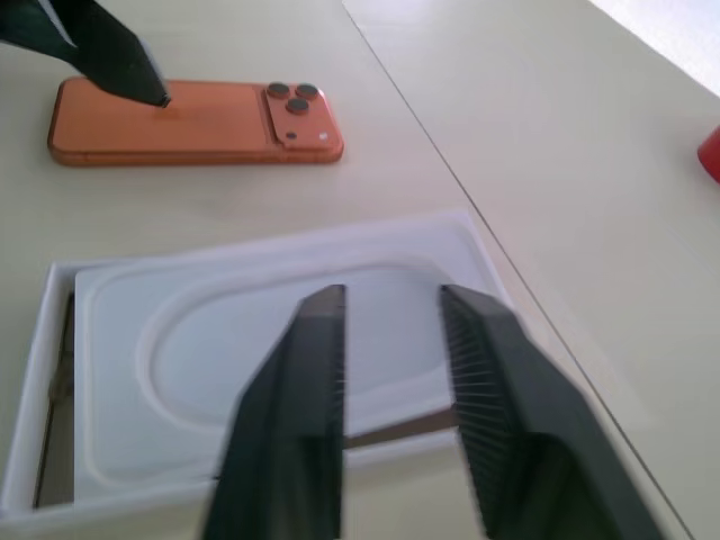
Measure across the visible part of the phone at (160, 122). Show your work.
Real size: about 16.4 cm
Edges: (52, 122), (334, 122)
Size in pixels = 334 - 52 = 282 px
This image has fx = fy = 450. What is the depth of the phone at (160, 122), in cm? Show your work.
Distance = focal length * real size / size in pixels = 450 * 16.4 / 282 = 26.2 cm
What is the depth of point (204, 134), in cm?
26.5
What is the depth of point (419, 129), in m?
0.339
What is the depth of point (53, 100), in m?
0.273
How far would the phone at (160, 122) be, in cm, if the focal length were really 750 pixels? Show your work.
Distance = focal length * real size / size in pixels = 750 * 16.4 / 282 = 43.6 cm
